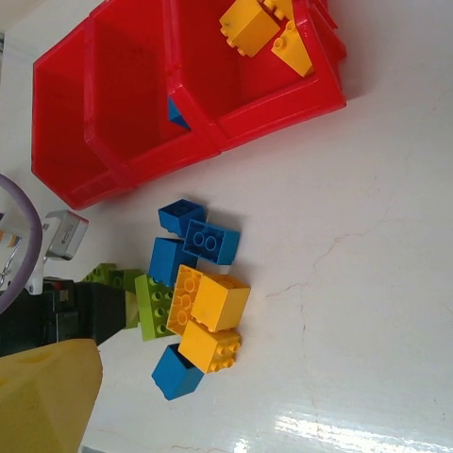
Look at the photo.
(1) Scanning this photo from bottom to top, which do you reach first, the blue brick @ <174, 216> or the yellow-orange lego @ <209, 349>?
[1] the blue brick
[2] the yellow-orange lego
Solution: [2]
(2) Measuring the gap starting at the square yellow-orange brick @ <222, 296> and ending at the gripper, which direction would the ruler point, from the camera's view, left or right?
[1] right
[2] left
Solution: [1]
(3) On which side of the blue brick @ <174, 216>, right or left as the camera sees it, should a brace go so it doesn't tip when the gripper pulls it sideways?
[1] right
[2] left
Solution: [1]
